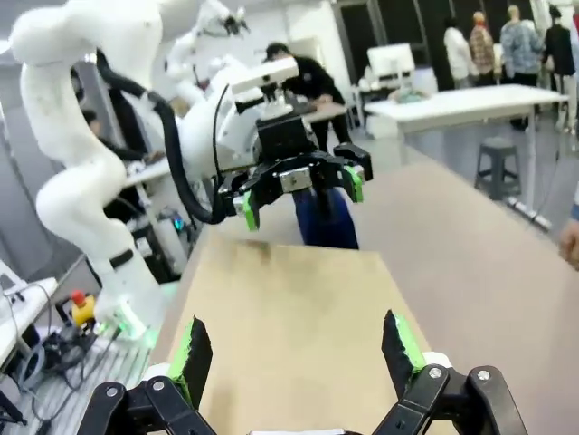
How far into the scene is the spot at (381, 294), counting from the camera? A rough figure will do.
Answer: roughly 0.3 m
Measure the straight-line distance from the spot at (12, 194) to the spot at (314, 16). A rough figure will do.
Answer: roughly 5.0 m
Could you figure out which of the spot at (12, 194) and the spot at (314, 16) is farther away?
Answer: the spot at (314, 16)
From where this photo was taken, how far away is the spot at (340, 81)? A rough figure will do.
Answer: roughly 5.2 m
Determine the distance from the spot at (340, 81) to the spot at (452, 217). A rough figure will do.
Answer: roughly 5.3 m
Check if the spot at (498, 189) is closer to camera than the spot at (412, 207).
Answer: no
Depth estimate for the spot at (452, 217), please. A rough figure will do.
Answer: roughly 0.5 m
